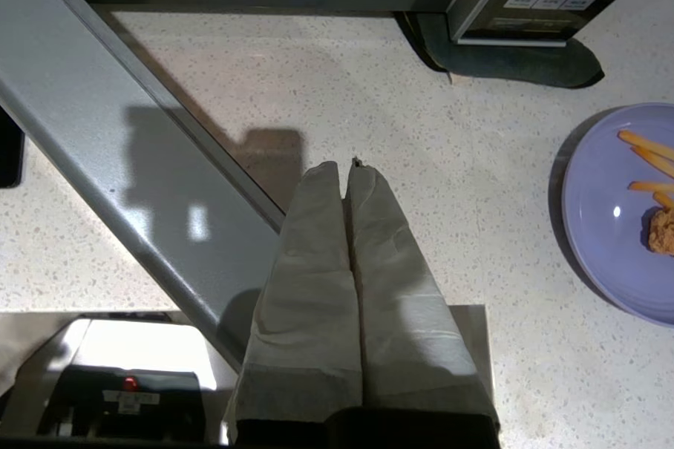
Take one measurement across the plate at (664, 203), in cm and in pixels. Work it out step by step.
True size ≈ 18.7 cm
Edge pixels: (664, 104), (664, 325)
Apparent size = 325 − 104 = 221 px
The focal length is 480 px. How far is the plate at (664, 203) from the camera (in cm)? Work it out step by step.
Distance = focal length × true size / apparent size = 480 × 18.7 / 221 = 40.6 cm
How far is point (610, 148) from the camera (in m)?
0.41
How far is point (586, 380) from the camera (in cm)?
39.6
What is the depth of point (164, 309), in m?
0.37
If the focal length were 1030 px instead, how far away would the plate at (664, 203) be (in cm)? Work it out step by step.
Distance = focal length × true size / apparent size = 1030 × 18.7 / 221 = 87.2 cm
